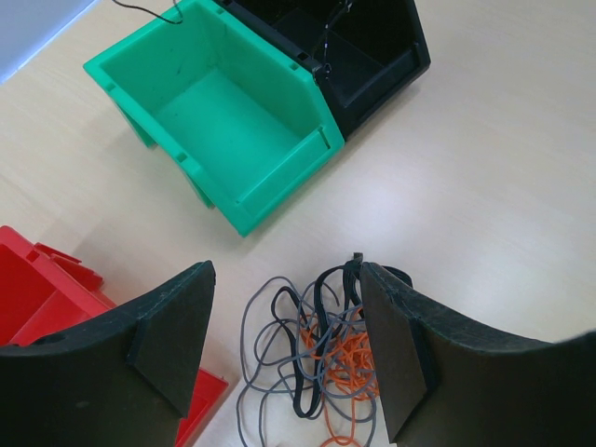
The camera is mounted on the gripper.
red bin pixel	(x=37, y=298)
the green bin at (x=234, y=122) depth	36 centimetres
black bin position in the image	(x=372, y=47)
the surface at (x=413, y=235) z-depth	31 centimetres
